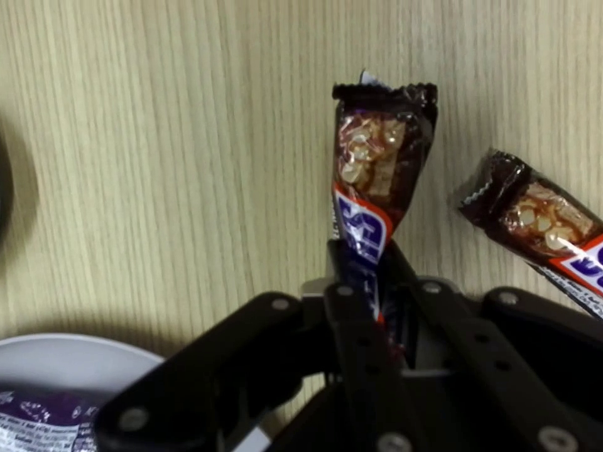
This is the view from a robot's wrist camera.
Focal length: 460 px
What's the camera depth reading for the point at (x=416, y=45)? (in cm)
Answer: 19.5 cm
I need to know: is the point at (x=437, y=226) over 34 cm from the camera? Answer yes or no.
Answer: No
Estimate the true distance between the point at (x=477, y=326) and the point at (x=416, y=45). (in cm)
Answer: 13.5 cm
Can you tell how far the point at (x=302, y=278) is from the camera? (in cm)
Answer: 21.6 cm
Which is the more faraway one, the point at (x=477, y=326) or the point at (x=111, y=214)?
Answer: The point at (x=111, y=214)
